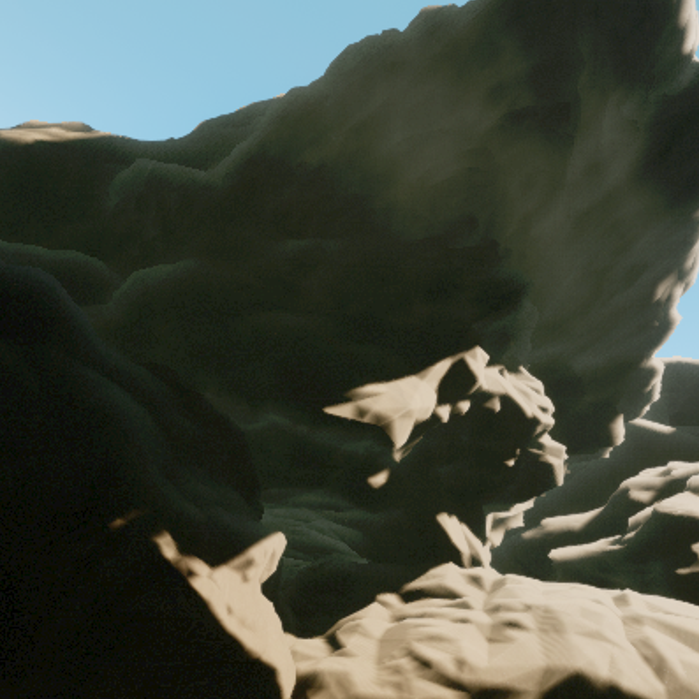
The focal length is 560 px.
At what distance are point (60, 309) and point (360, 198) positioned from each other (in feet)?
40.6

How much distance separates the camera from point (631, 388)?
1230 inches

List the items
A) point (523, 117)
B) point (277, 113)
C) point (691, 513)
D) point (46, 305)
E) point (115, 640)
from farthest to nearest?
point (277, 113) → point (523, 117) → point (691, 513) → point (46, 305) → point (115, 640)

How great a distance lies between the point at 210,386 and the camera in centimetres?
1395

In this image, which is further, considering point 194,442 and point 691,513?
point 691,513

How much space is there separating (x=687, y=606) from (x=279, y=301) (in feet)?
40.4

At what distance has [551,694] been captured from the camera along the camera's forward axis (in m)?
8.69

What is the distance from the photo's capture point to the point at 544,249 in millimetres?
21890

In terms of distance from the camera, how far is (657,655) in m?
9.52

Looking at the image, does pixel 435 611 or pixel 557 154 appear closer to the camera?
pixel 435 611

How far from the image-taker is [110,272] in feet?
65.1

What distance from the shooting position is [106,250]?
80.9ft

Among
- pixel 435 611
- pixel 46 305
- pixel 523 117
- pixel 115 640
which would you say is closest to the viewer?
pixel 115 640

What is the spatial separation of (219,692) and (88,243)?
68.3 feet

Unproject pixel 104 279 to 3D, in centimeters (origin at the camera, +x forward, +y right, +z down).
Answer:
(1956, -827, -229)

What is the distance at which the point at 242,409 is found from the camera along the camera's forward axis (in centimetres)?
1362

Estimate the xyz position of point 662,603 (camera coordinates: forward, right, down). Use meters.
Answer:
(11.28, 6.61, 5.36)

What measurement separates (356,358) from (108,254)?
16.0 m

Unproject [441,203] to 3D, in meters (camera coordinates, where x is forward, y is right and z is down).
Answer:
(19.06, 3.03, -4.73)

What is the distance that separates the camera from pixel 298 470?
1371 cm

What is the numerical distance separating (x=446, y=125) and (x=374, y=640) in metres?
16.9

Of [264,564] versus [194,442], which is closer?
[264,564]

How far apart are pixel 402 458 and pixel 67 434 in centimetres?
813
